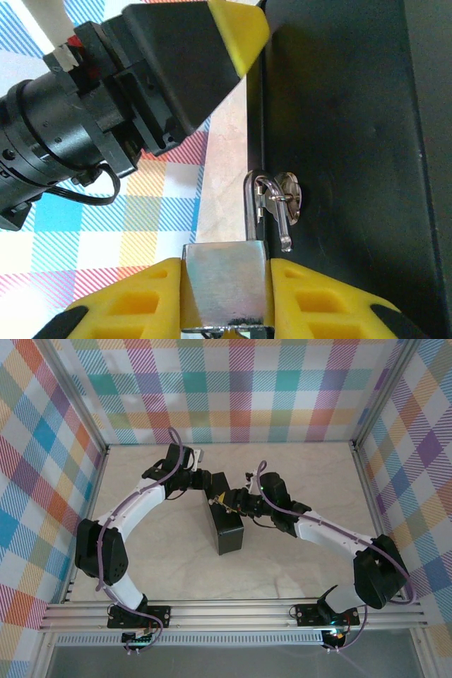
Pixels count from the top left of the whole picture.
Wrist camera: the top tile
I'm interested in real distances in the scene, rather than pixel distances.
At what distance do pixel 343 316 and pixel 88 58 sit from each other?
13.4 centimetres

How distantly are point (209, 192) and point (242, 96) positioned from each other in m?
0.224

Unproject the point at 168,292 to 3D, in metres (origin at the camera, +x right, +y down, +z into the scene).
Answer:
(-0.014, 0.031, 0.069)

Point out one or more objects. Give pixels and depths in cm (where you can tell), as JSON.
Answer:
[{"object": "box", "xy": [339, 141]}, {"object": "padlock", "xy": [225, 289], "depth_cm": 7.7}]

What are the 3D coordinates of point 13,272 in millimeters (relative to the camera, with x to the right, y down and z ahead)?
(-427, 208, 562)

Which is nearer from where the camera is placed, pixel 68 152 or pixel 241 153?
pixel 68 152

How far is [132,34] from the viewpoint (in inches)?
4.60

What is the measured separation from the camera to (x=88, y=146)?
145 mm

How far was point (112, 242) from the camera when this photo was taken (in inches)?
25.40

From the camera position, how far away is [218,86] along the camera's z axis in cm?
12.9

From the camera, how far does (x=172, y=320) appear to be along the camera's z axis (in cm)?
6.1

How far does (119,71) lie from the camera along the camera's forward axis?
126 millimetres

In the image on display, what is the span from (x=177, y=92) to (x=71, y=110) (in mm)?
53

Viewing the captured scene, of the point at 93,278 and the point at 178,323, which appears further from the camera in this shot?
the point at 93,278

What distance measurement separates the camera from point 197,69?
12.5 cm

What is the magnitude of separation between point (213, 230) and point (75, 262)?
0.320 metres

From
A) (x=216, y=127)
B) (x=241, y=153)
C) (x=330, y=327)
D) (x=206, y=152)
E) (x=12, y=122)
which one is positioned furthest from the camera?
(x=206, y=152)

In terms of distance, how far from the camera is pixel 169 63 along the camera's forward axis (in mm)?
122
